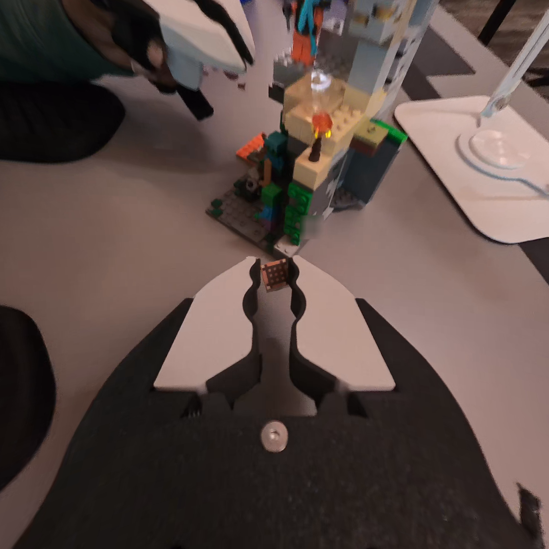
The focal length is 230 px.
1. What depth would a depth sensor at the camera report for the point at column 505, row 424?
15.4 cm
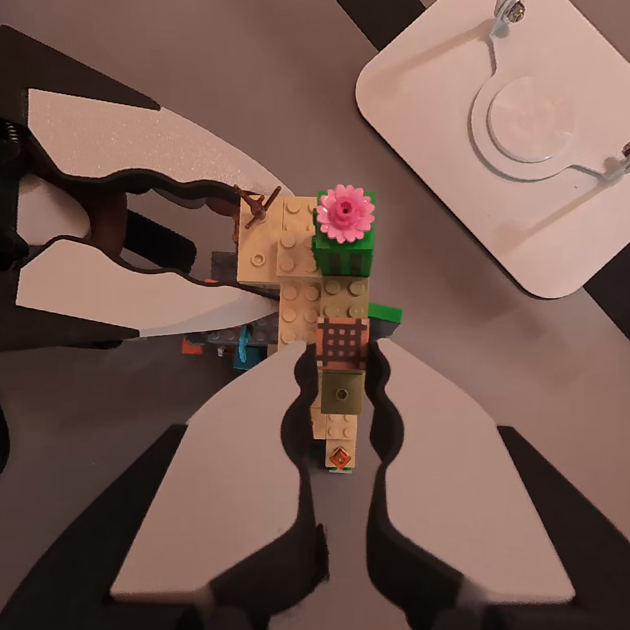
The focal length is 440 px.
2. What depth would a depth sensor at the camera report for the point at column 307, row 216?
16.9 cm
